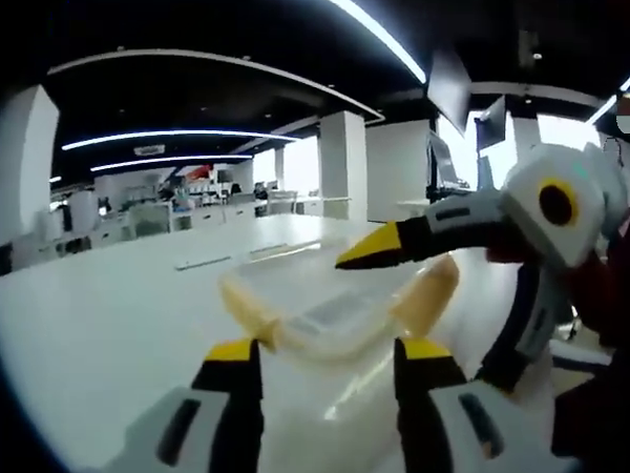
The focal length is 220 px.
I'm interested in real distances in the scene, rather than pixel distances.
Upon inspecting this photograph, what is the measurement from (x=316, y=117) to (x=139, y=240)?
4.968m

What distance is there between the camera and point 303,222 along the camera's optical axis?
994 mm

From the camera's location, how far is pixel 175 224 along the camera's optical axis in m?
2.182

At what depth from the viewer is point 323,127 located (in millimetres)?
4639

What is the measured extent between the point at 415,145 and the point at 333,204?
235.5cm

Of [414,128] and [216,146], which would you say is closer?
[414,128]

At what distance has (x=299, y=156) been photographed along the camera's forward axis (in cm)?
575.4

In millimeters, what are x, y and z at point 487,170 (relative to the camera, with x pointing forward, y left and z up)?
(1173, -1231, 476)

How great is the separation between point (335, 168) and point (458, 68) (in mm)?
4054

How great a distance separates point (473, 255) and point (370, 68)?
366.3 cm

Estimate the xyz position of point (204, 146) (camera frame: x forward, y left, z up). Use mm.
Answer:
(5565, 3303, 2640)

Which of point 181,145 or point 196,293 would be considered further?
point 181,145

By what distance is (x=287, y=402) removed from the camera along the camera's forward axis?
0.418 feet

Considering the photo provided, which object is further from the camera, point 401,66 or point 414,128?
point 414,128

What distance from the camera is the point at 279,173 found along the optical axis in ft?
20.042

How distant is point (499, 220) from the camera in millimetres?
112

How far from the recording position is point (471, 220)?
0.122 meters

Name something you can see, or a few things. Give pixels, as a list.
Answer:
- white desk (110, 323)
